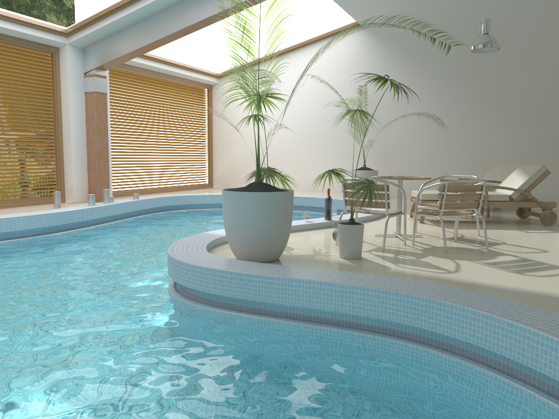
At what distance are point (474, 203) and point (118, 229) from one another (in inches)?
216

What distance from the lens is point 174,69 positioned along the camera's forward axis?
39.9 feet

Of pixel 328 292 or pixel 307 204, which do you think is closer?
pixel 328 292

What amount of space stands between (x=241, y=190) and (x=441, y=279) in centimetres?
186

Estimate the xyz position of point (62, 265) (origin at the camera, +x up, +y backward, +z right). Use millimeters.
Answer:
(-617, -5288, -2370)

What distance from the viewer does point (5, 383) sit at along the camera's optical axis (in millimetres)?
2566

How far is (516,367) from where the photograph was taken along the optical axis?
2.69 metres

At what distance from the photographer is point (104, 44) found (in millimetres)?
9333

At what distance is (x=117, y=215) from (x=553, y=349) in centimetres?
798

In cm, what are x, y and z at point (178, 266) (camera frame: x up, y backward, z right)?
(-48, -407, -85)

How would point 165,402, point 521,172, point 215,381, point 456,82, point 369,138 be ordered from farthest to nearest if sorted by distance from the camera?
point 369,138
point 456,82
point 521,172
point 215,381
point 165,402

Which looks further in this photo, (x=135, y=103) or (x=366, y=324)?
(x=135, y=103)

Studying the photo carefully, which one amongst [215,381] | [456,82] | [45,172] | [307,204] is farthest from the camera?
[456,82]

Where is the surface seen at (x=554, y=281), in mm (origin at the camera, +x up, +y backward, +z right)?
(-558, -3765, 2142)

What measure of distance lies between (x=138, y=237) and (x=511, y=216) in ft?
19.4

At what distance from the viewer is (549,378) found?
2510mm

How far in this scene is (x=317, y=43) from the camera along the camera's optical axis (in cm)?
1266

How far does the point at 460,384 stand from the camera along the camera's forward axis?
259 cm

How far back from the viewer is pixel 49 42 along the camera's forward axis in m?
9.02

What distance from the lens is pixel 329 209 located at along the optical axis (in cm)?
666

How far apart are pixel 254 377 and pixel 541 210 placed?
312 inches

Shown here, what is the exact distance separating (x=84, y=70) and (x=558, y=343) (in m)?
9.59

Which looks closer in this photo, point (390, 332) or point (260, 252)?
point (390, 332)
